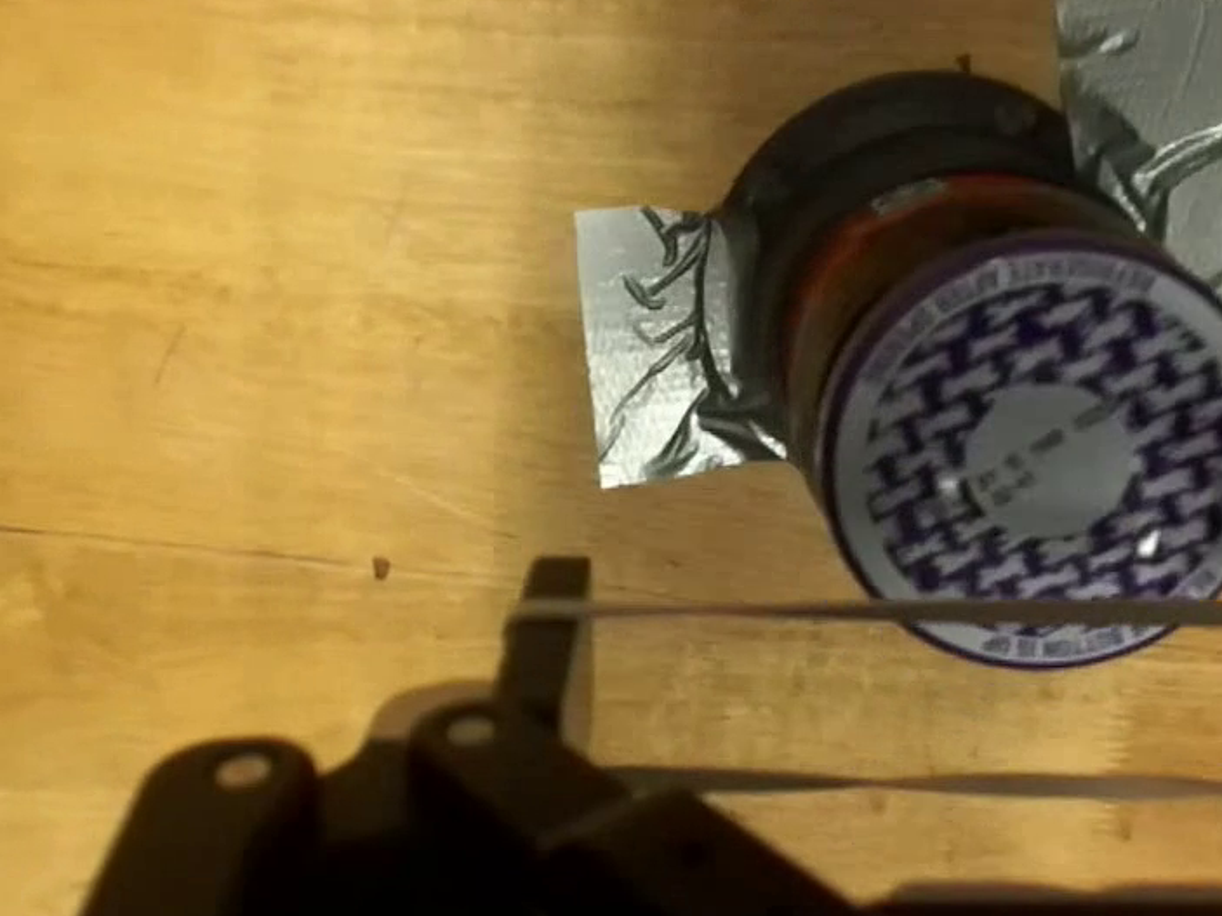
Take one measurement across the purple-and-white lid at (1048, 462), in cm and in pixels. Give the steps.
Actual span ≈ 5.3 cm
Edge pixels: (1048, 232), (1048, 595)
Apparent span = 595 - 232 = 363 px
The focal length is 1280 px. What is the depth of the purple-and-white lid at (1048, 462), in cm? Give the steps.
Depth = focal length * actual span / apparent span = 1280 * 5.3 / 363 = 18.7 cm
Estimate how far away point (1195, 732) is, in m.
0.345
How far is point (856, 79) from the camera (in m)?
0.300
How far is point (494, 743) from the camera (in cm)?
11.4
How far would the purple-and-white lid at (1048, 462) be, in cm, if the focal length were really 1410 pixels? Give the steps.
Depth = focal length * actual span / apparent span = 1410 * 5.3 / 363 = 20.6 cm
